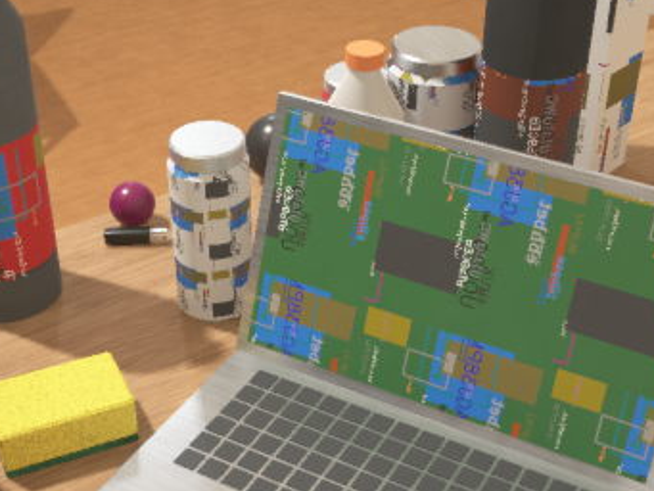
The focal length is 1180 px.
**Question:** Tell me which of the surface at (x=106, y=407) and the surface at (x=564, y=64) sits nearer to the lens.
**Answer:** That would be the surface at (x=106, y=407).

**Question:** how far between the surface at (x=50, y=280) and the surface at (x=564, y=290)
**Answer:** It's about 42 cm.

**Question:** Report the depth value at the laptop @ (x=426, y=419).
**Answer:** It's 83 cm away.

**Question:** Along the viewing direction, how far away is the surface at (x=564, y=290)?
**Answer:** 77 cm or so.

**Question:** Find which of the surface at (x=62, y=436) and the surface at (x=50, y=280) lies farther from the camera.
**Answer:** I'd go with the surface at (x=50, y=280).

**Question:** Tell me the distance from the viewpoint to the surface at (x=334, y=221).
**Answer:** 84 cm or so.

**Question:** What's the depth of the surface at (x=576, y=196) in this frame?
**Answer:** Depth: 75 cm.

